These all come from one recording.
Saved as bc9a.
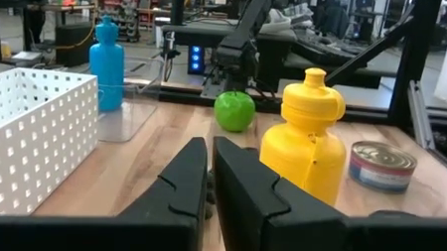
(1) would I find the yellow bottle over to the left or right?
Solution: right
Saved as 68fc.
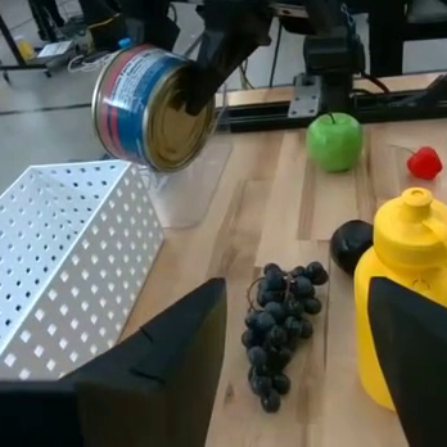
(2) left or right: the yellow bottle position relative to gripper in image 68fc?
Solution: right
